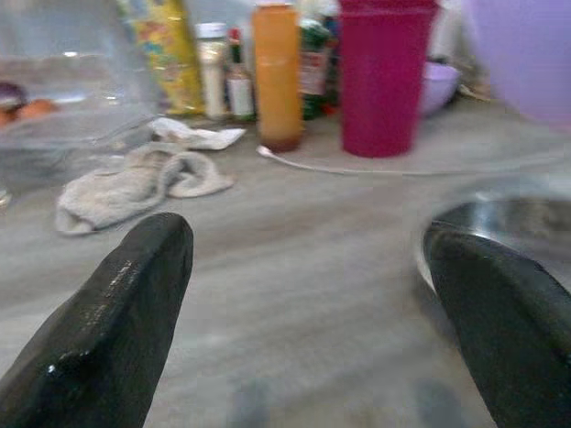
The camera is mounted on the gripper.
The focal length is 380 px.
**Question:** How far back from the point at 529,406 is the point at 333,287 along the optical axis? Give it in m. Round it.
**Answer:** The front-to-back separation from the point at 529,406 back to the point at 333,287 is 0.17m.

**Question:** From where this photo was taken, how far away is the point at 248,255? Give it in m. Round it.
**Answer:** Measured from the camera, the point at 248,255 is 0.27m away.

**Question:** Tell me the distance from the viewpoint to the point at 525,284. Give it in m. Round it.
**Answer:** Measured from the camera, the point at 525,284 is 0.07m away.

**Question:** depth of the point at 0,17 relative to the point at 325,396, how much more
Give it in m. Round it.
**Answer:** Compared with the point at 325,396, the point at 0,17 is farther from the lens by 0.34m.

**Question:** Depth estimate for the point at 167,40, please. Give it in m. Round it.
**Answer:** From the viewpoint of this photo, the point at 167,40 is 0.53m away.

